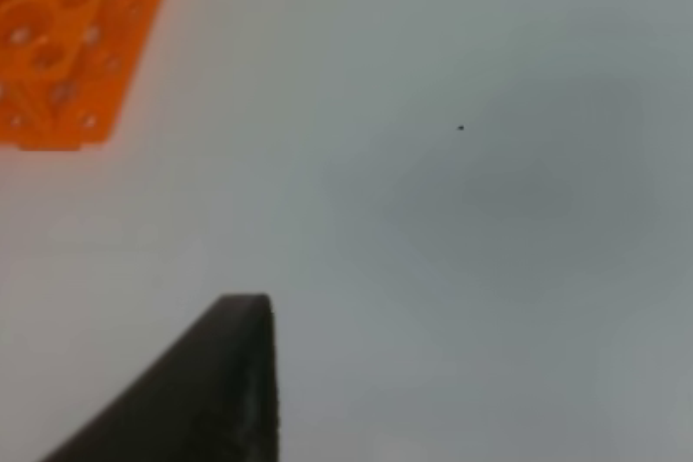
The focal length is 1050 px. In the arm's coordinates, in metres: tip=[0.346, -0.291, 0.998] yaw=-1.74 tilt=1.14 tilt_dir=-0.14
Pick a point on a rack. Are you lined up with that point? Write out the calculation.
Rack: pixel (6, 25)
Going straight down, the gripper lands: below the image
Error right in the image ≈ -0.201 m
Error up in the image ≈ 0.278 m
Image right, in the arm's axes = (cos(yaw), sin(yaw)) = (cos(-1.74), sin(-1.74)) = (-0.168, -0.986)
Image up, in the arm's axes = (-sin(yaw), cos(yaw)) = (0.986, -0.168)
Move = error right * image right + error up * image up = -0.201 * (-0.168, -0.986) + 0.278 * (0.986, -0.168) = (0.308, 0.151) m
New position = tip + move = (0.346, -0.291) + (0.308, 0.151) = (0.654, -0.140) m
Length of the move = sqrt(0.308^2 + 0.151^2) = 0.343 m
Lined up (within 0.02 m)? 0.343 >= 0.02, so no
